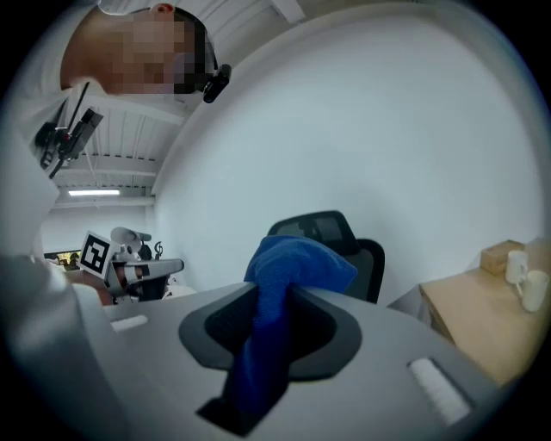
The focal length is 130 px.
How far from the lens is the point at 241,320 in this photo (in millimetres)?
76

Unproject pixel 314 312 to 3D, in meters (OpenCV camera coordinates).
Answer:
(0.023, 0.057, 0.067)

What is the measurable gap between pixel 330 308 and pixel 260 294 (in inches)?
2.30

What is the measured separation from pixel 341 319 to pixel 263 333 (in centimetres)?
7.7

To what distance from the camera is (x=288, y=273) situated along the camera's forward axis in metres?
0.102

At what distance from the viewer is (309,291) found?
0.276 feet

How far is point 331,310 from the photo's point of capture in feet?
0.190

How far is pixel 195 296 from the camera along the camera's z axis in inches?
2.53

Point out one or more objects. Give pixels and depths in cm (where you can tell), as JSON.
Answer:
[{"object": "chair", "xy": [344, 245]}, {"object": "cloth", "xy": [288, 271], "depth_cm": 10.2}]

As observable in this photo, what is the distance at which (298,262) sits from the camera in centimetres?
10.5

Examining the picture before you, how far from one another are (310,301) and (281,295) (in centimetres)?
3.4

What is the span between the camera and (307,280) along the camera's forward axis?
10.6 cm

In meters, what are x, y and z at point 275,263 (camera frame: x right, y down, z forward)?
(-0.001, 0.038, 0.103)

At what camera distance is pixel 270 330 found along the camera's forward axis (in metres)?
0.090

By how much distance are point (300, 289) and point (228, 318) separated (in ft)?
0.176
